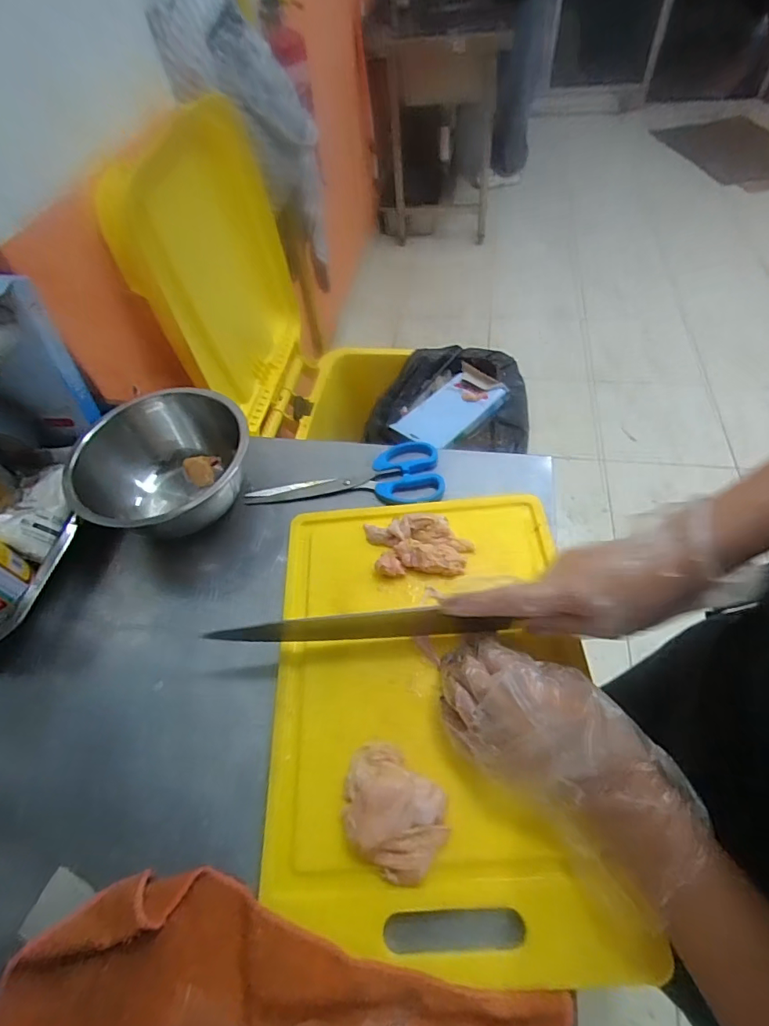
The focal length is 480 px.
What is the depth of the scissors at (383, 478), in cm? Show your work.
Edges: (243, 495), (443, 493)
Real size across the view ≈ 21.3 cm
Size in pixels = √((443 − 243)² + (495 − 493)²) = 200 px
Distance from the camera = focal length × real size / size in pixels = 480 × 21.3 / 200 = 51.1 cm
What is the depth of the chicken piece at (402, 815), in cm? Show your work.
Edges: (393, 748), (393, 884)
Real size across the view ≈ 9.1 cm
Size in pixels = 884 − 748 = 136 px
Distance from the camera = focal length × real size / size in pixels = 480 × 9.1 / 136 = 32.1 cm
